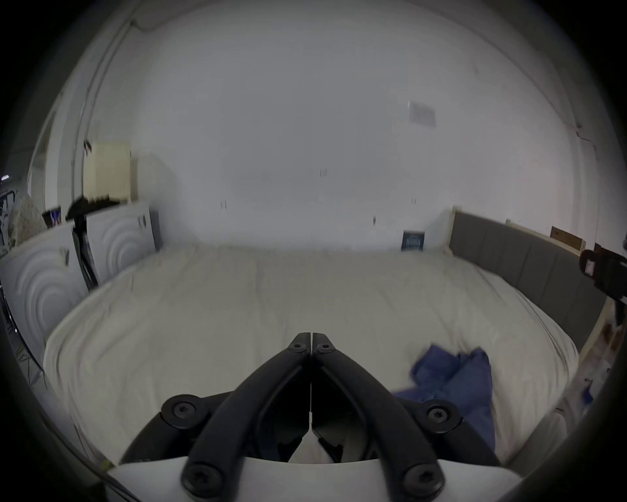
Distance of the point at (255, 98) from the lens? Approx. 0.869m
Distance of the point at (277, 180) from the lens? Approx. 1.056m
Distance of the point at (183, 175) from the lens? Approx. 1.018m
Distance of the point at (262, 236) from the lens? Approx. 1.166m
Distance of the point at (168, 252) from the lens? Approx. 0.907m
